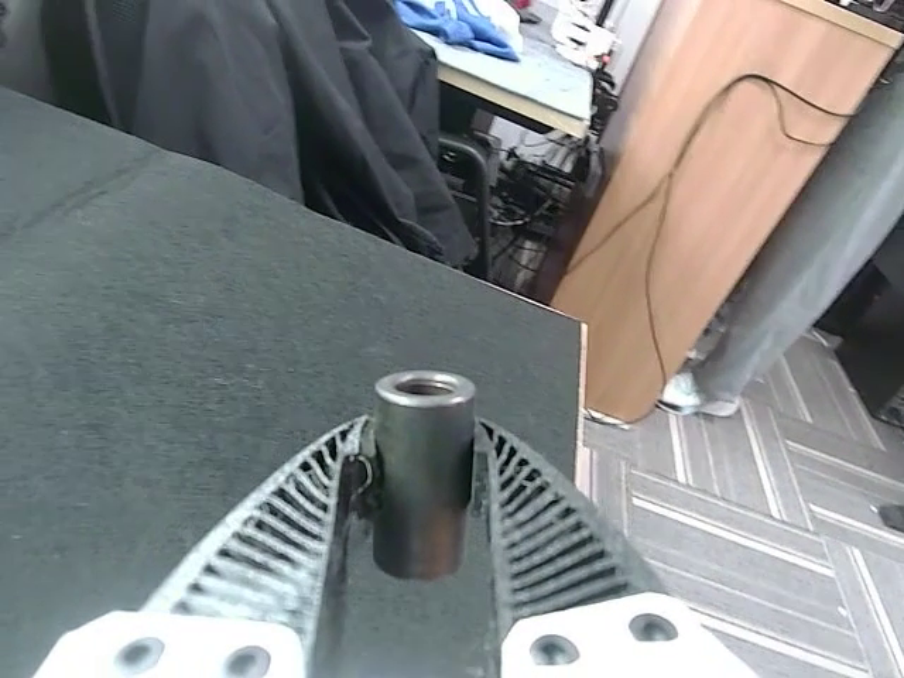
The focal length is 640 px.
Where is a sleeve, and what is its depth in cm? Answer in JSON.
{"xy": [421, 488], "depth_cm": 12.4}
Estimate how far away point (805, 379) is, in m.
2.178
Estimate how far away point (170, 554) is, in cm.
21.5
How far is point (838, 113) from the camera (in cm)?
125.4
